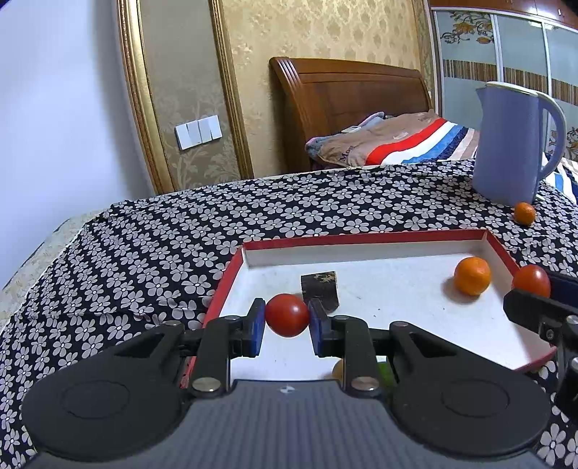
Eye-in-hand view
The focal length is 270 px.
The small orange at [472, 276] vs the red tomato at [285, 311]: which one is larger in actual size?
The small orange
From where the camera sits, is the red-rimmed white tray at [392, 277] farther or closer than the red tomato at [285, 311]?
Farther
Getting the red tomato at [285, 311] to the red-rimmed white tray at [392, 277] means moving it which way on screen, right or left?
Right
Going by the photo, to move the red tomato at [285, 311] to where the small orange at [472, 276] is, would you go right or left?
Right
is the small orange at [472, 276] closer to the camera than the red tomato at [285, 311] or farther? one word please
Farther
